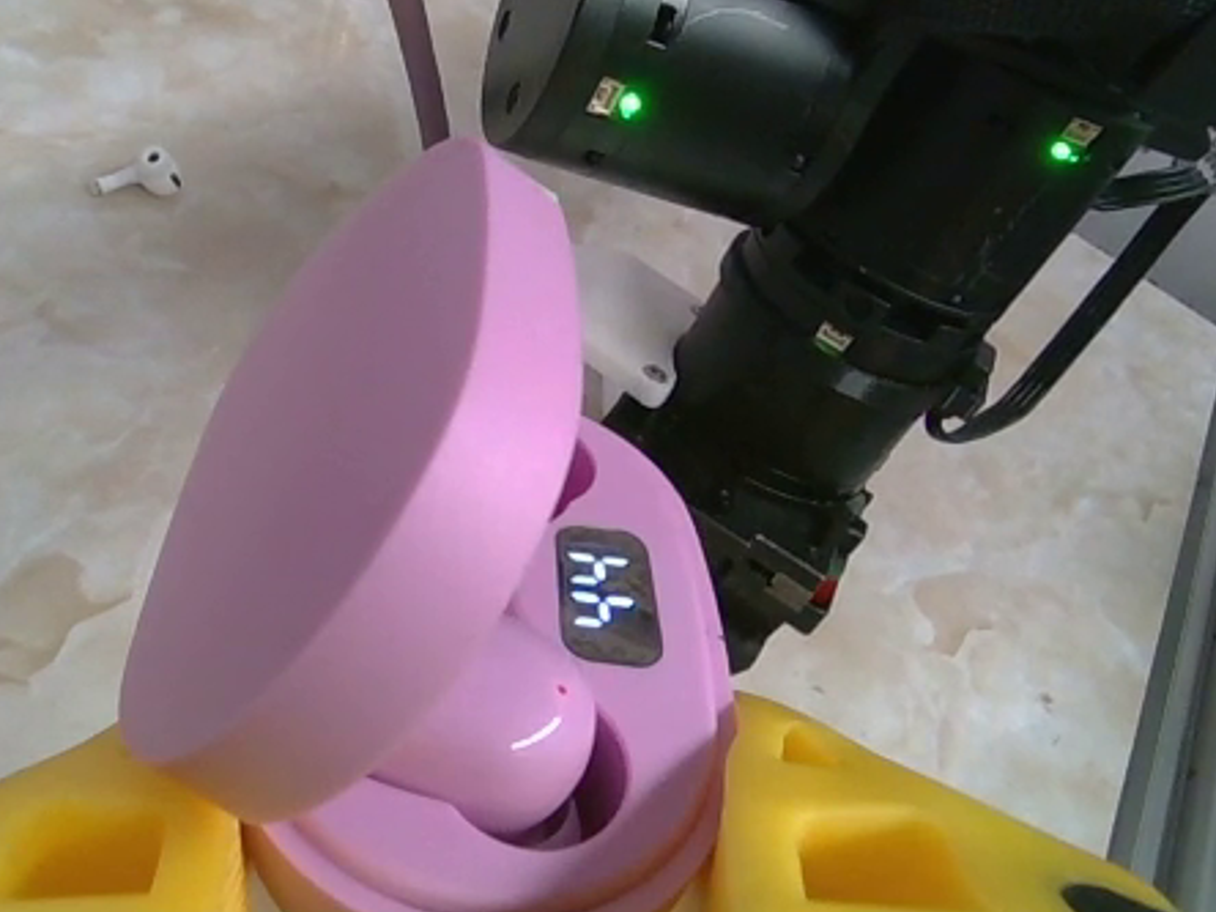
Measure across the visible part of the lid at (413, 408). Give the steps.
Actual size: about 4.6 cm
Edge pixels: (208, 793), (533, 184)
Size in the image = sqrt((533 - 208)^2 + (793 - 184)^2) = 690 px
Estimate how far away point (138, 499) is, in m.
0.316
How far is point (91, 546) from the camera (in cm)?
30.1
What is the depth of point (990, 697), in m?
0.367
